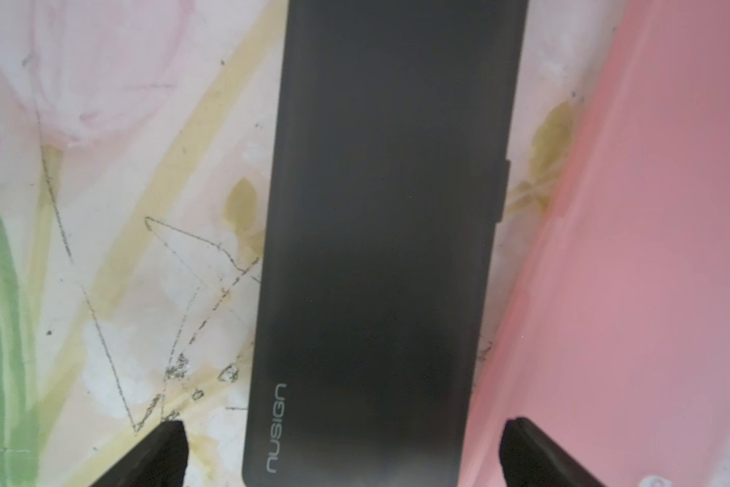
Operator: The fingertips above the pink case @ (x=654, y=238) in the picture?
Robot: No.
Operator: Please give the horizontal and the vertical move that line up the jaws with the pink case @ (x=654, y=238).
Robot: 97 mm to the right and 41 mm up.
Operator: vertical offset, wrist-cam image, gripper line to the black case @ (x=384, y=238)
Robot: 44 mm up.
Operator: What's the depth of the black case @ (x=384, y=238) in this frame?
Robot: 101 mm.
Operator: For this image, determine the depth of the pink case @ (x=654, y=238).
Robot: 106 mm.
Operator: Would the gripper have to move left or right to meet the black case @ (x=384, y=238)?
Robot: Right.
